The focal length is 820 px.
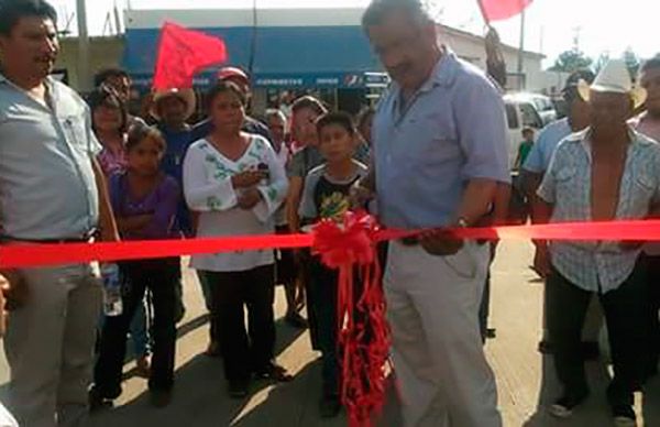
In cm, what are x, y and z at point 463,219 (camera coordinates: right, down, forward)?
(48, 2, 295)

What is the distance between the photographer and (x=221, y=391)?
4.88 meters

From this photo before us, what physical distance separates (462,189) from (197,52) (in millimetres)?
5002

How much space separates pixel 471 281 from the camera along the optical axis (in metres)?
3.12

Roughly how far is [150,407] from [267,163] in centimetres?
154

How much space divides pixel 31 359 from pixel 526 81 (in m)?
46.4

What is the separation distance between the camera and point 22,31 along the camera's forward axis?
10.2 feet

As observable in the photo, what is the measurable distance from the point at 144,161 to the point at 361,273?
72.9 inches

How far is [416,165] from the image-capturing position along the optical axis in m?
3.08

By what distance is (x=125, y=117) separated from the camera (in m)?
5.21

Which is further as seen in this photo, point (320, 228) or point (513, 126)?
point (513, 126)

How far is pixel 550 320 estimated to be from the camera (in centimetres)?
443

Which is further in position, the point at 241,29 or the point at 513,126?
the point at 241,29

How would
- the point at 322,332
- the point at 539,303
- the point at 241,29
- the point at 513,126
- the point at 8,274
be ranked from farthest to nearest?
the point at 241,29 > the point at 513,126 > the point at 539,303 > the point at 322,332 > the point at 8,274

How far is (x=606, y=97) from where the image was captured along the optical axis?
395cm

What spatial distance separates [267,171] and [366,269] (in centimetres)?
154

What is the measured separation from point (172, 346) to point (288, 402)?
0.74 m

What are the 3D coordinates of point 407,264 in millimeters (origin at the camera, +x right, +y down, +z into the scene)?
(300, 198, 3158)

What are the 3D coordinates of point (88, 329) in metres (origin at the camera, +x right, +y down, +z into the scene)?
(-1.02, 0.49, 3.46)

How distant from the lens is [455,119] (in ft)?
9.78

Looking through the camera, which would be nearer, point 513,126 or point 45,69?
point 45,69

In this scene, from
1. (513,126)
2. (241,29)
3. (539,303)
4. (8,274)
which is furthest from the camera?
(241,29)

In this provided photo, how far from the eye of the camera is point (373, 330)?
10.8 ft
